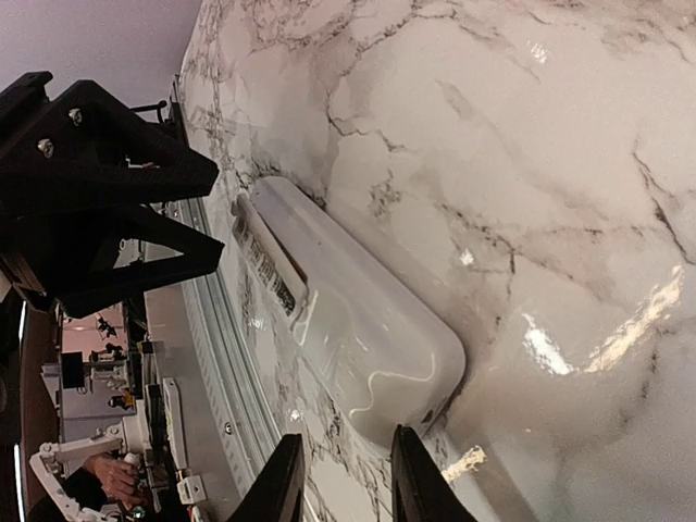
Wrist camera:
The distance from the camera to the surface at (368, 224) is 133 millimetres.
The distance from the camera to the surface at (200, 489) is 381 millimetres.
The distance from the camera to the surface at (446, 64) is 101 millimetres.
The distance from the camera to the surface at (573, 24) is 66 millimetres.
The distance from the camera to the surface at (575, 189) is 72 millimetres.
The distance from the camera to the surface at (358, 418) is 100 millimetres.
